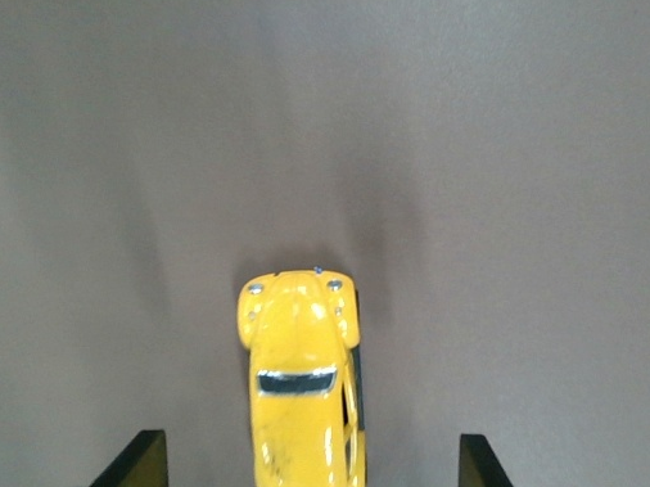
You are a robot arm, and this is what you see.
From the viewpoint of this photo, point (423,84) is 19.1 centimetres away.
Looking through the camera, point (445,402) is about 20.5 centimetres away.
The range from the camera to point (161,199) is 20.5 centimetres.
The camera sees point (102,203) at a depth of 20.8 centimetres.
A straight line from point (220,406) to point (251,275) would be 6.0 centimetres long.
Judging by eye, point (192,365) is 21.3 centimetres from the camera.
The distance between the lens and point (251,275) is 20.7 centimetres.
